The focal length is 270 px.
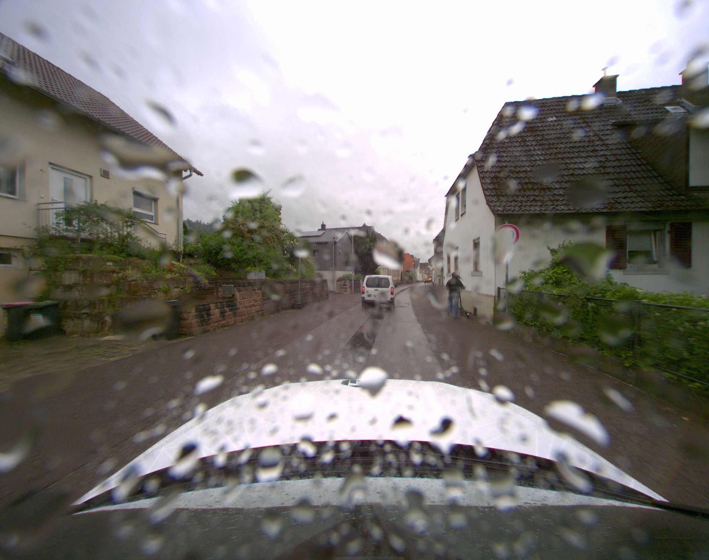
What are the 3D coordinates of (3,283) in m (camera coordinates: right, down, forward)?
(-9.20, 0.12, 6.86)

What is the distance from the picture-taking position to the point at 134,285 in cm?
767

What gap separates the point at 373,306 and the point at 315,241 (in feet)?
47.0

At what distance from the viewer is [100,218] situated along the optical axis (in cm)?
787

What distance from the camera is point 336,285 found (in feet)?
87.8

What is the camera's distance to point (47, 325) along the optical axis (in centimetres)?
651

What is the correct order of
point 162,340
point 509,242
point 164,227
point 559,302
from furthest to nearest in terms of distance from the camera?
point 164,227 > point 509,242 > point 162,340 > point 559,302

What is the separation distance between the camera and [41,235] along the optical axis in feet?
24.6

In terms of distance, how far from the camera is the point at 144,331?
699 centimetres

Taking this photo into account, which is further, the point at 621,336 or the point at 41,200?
the point at 41,200

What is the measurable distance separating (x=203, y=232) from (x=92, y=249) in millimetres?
5611

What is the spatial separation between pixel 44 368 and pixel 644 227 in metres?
14.3

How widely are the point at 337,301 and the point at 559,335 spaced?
43.9 feet

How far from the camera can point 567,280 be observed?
271 inches

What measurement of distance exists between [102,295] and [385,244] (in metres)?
56.4

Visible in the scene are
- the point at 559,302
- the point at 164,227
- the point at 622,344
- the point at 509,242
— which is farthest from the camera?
the point at 164,227

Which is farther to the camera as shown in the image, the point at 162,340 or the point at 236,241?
the point at 236,241

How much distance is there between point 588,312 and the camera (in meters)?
4.43

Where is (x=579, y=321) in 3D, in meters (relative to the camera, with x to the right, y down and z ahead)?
(3.89, 0.76, 4.69)

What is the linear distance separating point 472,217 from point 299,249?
10175 millimetres

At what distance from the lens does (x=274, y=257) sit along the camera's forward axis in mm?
13022

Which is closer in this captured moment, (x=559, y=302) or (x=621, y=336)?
(x=621, y=336)

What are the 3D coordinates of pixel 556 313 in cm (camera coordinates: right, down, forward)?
(398, 69, 536)
